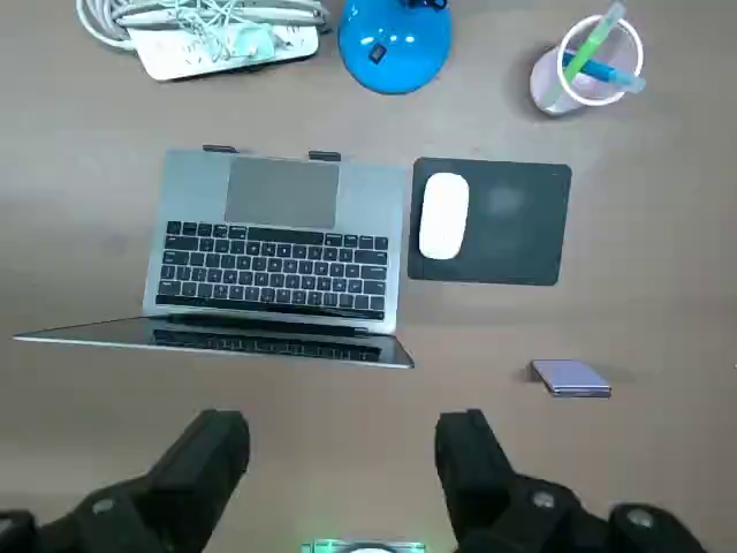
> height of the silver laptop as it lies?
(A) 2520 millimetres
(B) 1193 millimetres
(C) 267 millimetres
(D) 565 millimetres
(C) 267 millimetres
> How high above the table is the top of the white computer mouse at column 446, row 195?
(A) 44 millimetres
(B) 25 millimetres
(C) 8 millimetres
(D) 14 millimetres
(B) 25 millimetres
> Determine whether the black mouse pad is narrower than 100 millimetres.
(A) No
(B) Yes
(A) No
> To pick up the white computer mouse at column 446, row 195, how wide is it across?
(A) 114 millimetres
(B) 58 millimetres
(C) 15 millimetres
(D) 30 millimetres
(B) 58 millimetres
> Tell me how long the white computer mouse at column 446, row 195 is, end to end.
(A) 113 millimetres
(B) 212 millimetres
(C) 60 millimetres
(A) 113 millimetres
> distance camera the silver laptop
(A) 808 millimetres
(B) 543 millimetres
(B) 543 millimetres
